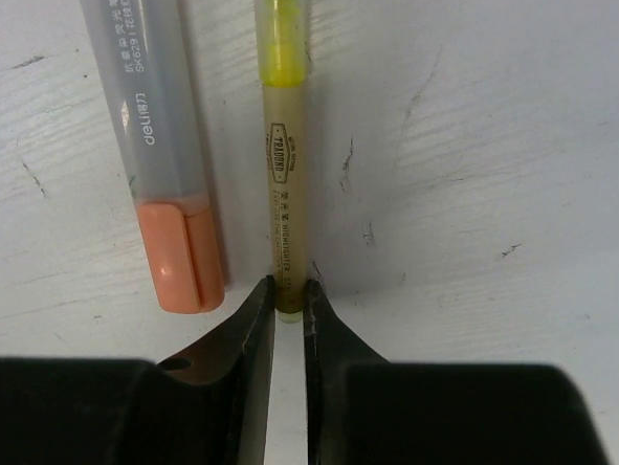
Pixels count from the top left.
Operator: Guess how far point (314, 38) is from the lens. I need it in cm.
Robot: Around 10.9 centimeters.
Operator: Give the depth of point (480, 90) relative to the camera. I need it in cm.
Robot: I'd say 11.1 centimeters.
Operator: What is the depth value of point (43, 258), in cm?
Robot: It's about 15.7 centimeters away.
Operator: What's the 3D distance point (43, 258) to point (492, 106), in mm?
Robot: 166 millimeters
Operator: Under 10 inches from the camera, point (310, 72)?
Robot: yes
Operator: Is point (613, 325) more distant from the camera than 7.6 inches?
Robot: no
